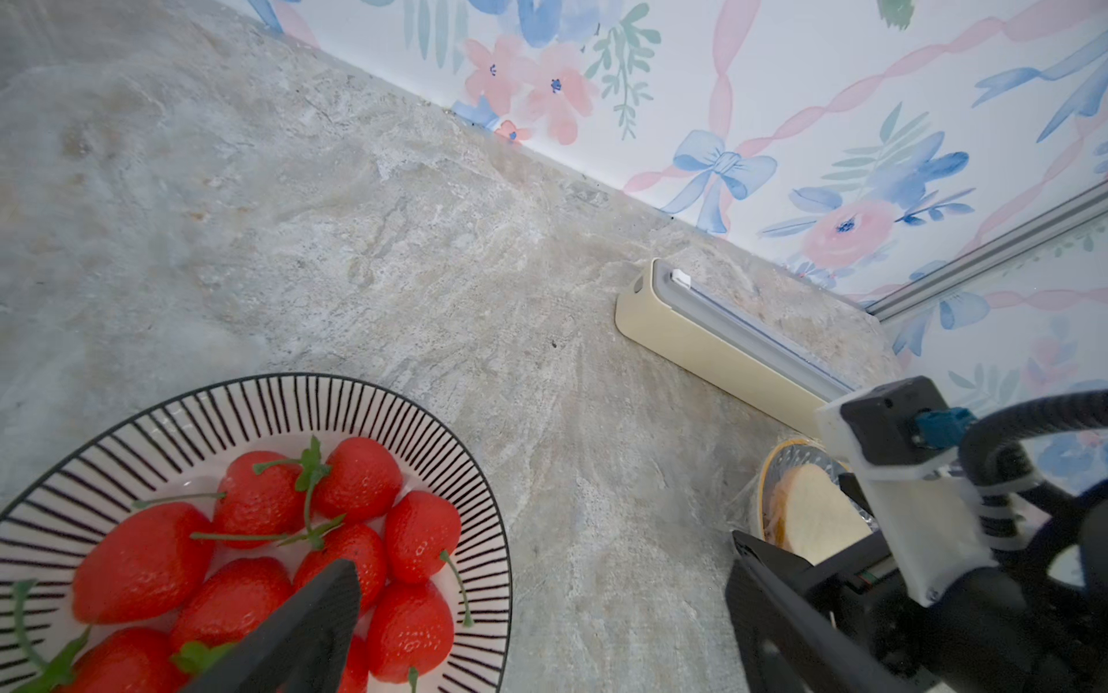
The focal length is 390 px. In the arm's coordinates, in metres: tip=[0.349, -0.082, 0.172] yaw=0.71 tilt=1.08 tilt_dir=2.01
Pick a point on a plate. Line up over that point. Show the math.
Plate: at (167, 453)
Where the gripper would land: (434, 589)
Offset right in the image: about -0.126 m
Offset up in the image: about 0.049 m
Image right, in the arm's axes = (cos(yaw), sin(yaw)) = (cos(0.71), sin(0.71)) = (0.758, 0.652)
Image up, in the arm's axes = (-sin(yaw), cos(yaw)) = (-0.652, 0.758)
Move = offset right * image right + offset up * image up = -0.126 * (0.758, 0.652) + 0.049 * (-0.652, 0.758) = (-0.127, -0.045) m
Target = tip + move = (0.349, -0.082) + (-0.127, -0.045) = (0.222, -0.127) m
Length of the move = sqrt((-0.127)^2 + (-0.045)^2) = 0.135 m
Already lined up (within 0.02 m)? 0.135 >= 0.02, so no
